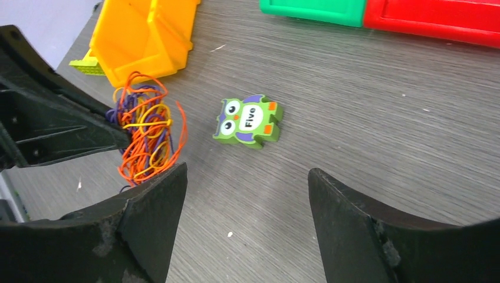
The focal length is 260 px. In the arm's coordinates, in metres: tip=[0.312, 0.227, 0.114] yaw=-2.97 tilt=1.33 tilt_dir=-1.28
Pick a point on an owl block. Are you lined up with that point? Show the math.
Owl block: pixel (249, 118)
Going straight down, the gripper lands at: (296, 201)
Gap right in the picture ≈ -0.037 m
Gap up in the picture ≈ 0.085 m
Picture right, in the arm's axes = (cos(yaw), sin(yaw)) = (cos(-2.97), sin(-2.97)) = (-0.985, -0.171)
Picture up, in the arm's axes = (-sin(yaw), cos(yaw)) = (0.171, -0.985)
Move = gap right × picture right + gap up × picture up = -0.037 × (-0.985, -0.171) + 0.085 × (0.171, -0.985) = (0.051, -0.077) m
Goal = tip + move = (0.312, 0.227) + (0.051, -0.077) = (0.363, 0.150) m
Length of the move = √(0.051² + (-0.077)²) = 0.092 m
Lined up (within 0.02 m)? 0.092 ≥ 0.02, so no
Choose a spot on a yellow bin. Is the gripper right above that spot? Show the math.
Yellow bin: pixel (141, 42)
Going straight down, the gripper lands at: (296, 201)
Gap right in the picture ≈ -0.237 m
Gap up in the picture ≈ 0.277 m
Picture right, in the arm's axes = (cos(yaw), sin(yaw)) = (cos(-2.97), sin(-2.97)) = (-0.985, -0.171)
Picture up, in the arm's axes = (-sin(yaw), cos(yaw)) = (0.171, -0.985)
Move = gap right × picture right + gap up × picture up = -0.237 × (-0.985, -0.171) + 0.277 × (0.171, -0.985) = (0.281, -0.232) m
Goal = tip + move = (0.312, 0.227) + (0.281, -0.232) = (0.593, -0.005) m
Length of the move = √(0.281² + (-0.232)²) = 0.364 m
Lined up (within 0.02 m)? 0.364 ≥ 0.02, so no
